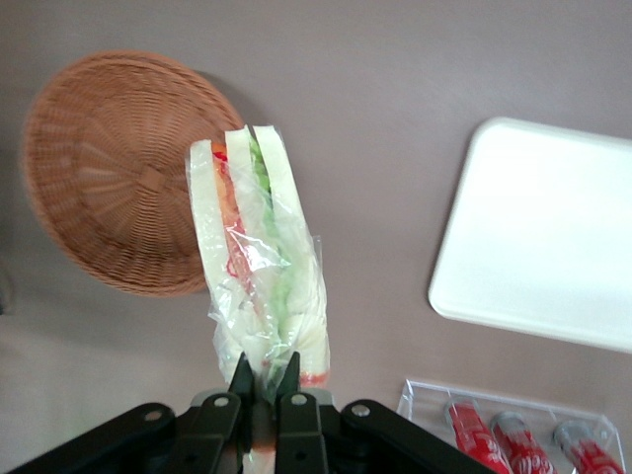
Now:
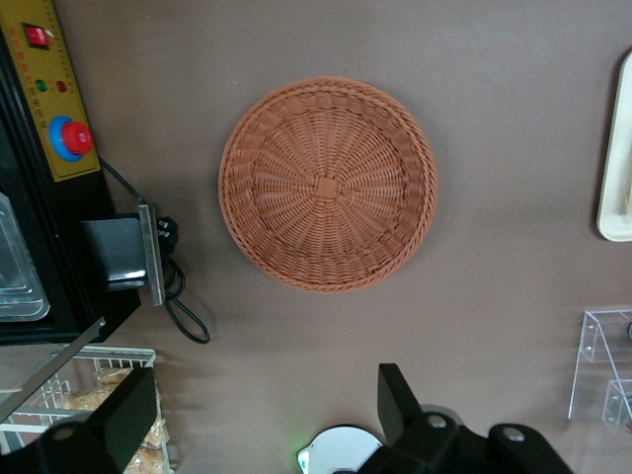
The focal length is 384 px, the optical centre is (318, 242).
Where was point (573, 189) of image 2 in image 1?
[412, 250]
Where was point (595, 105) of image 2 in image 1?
[445, 170]
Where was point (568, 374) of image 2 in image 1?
hidden
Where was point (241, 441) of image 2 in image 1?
[24, 435]
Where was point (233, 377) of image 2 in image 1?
[27, 361]
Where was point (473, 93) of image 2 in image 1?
[326, 121]
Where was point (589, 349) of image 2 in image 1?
hidden
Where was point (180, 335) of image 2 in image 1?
out of view
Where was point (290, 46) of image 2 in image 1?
[141, 14]
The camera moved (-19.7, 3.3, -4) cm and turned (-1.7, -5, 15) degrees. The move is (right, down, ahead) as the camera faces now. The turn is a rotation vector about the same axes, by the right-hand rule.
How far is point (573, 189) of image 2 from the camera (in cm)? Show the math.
Same point in image 1: (412, 250)
Lens distortion: small
Without the rotation = (412, 250) rotated by (1.7, 5, -15) degrees = (445, 209)
Shift in x = 445 − 573 = -128 px
Pixels from centre = 445 − 318 = 127 px
Depth = (focal length × move right − pixels from centre × move ahead) ÷ shift = (384 × (-19.7) − 127 × (-4)) ÷ (-128) = (-7564.8 − (-508)) ÷ (-128) = -7056.8 ÷ (-128) = 55.1 cm
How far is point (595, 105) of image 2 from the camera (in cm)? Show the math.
Same point in image 1: (445, 170)
Lens distortion: small
Without the rotation = (445, 170) rotated by (1.7, 5, -15) degrees = (458, 120)
Shift in x = 458 − 595 = -137 px
Pixels from centre = 458 − 318 = 140 px
Depth = (focal length × move right − pixels from centre × move ahead) ÷ shift = (384 × (-19.7) − 140 × (-4)) ÷ (-137) = (-7564.8 − (-560)) ÷ (-137) = -7004.8 ÷ (-137) = 51.1 cm
